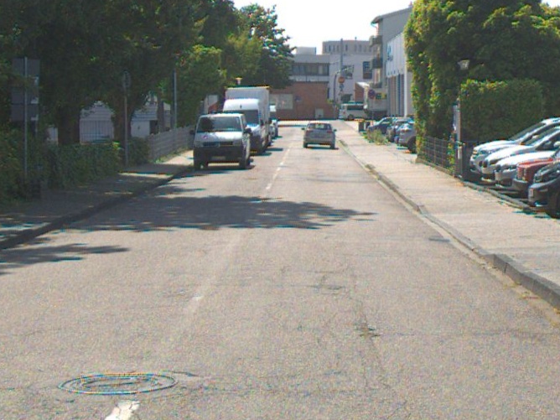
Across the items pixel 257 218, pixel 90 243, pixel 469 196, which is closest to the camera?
pixel 90 243

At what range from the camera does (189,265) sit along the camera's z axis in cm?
1601

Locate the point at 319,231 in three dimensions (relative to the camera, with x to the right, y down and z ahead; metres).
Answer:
(0.64, 0.33, 21.81)

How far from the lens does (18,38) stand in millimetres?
32732

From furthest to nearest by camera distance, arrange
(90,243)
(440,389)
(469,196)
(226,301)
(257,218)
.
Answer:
1. (469,196)
2. (257,218)
3. (90,243)
4. (226,301)
5. (440,389)

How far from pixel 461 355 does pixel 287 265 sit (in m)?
6.43

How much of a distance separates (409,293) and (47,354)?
474cm

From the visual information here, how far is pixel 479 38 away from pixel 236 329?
32.3 meters

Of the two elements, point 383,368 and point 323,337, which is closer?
point 383,368

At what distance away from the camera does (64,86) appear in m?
33.3

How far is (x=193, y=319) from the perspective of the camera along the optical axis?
37.4 ft

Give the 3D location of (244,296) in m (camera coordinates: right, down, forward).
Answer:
(-0.33, 0.77, 12.85)

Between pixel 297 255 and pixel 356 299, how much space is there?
4.50m

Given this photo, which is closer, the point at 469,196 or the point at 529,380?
the point at 529,380

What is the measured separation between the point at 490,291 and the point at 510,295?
0.44 m

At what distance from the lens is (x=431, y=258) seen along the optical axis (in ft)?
56.5

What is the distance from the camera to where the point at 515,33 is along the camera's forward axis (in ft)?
136

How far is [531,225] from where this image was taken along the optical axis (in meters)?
22.5

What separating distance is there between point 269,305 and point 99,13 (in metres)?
24.0

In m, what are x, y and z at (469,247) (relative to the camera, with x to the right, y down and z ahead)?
(2.72, 0.52, 19.32)

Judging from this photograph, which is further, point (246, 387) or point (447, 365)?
point (447, 365)

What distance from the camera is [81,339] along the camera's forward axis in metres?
10.1

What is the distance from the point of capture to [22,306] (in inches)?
481
